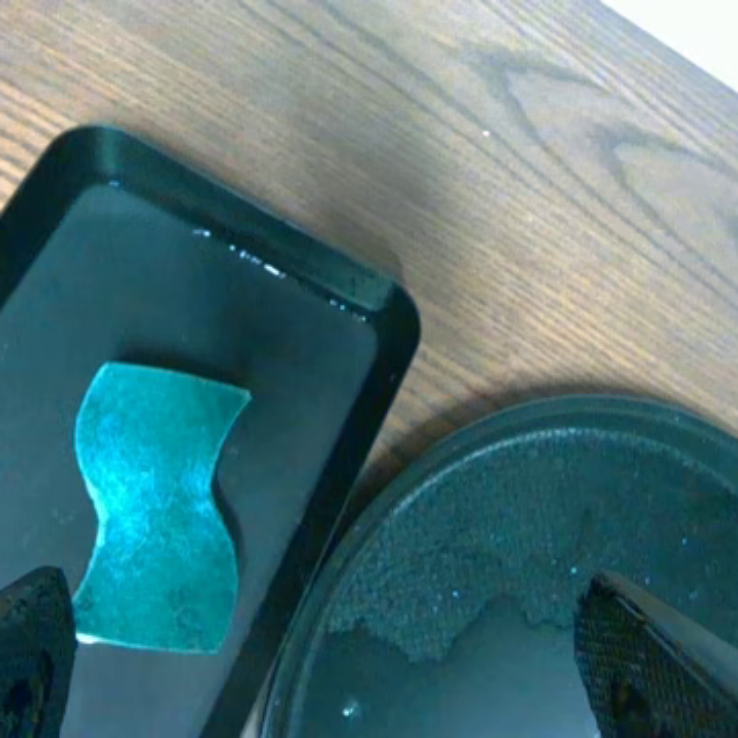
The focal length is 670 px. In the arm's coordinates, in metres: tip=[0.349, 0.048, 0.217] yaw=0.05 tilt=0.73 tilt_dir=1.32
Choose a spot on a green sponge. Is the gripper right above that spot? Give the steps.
Green sponge: pixel (154, 595)
Where the gripper would land: (202, 555)
Offset right in the picture ~ -0.018 m
Offset up in the picture ~ -0.016 m
Picture right, in the arm's axes = (cos(yaw), sin(yaw)) = (cos(0.05), sin(0.05)) = (0.999, 0.050)
Picture up, in the arm's axes = (-sin(yaw), cos(yaw)) = (-0.050, 0.999)
Move = offset right * picture right + offset up * picture up = -0.018 * (0.999, 0.050) + (-0.016) * (-0.050, 0.999) = (-0.017, -0.017) m
Target = tip + move = (0.349, 0.048) + (-0.017, -0.017) = (0.332, 0.031) m
Length of the move = sqrt((-0.017)**2 + (-0.017)**2) = 0.024 m
Lined up (within 0.02 m)? 0.024 >= 0.02, so no
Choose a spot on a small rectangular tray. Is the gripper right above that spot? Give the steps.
Small rectangular tray: pixel (132, 267)
Where the gripper would land: (202, 555)
Offset right in the picture ~ -0.038 m
Offset up in the picture ~ 0.135 m
Picture right, in the arm's axes = (cos(yaw), sin(yaw)) = (cos(0.05), sin(0.05)) = (0.999, 0.050)
Picture up, in the arm's axes = (-sin(yaw), cos(yaw)) = (-0.050, 0.999)
Move = offset right * picture right + offset up * picture up = -0.038 * (0.999, 0.050) + 0.135 * (-0.050, 0.999) = (-0.045, 0.133) m
Target = tip + move = (0.349, 0.048) + (-0.045, 0.133) = (0.304, 0.181) m
Length of the move = sqrt((-0.045)**2 + 0.133**2) = 0.140 m
Lined up (within 0.02 m)? 0.140 >= 0.02, so no
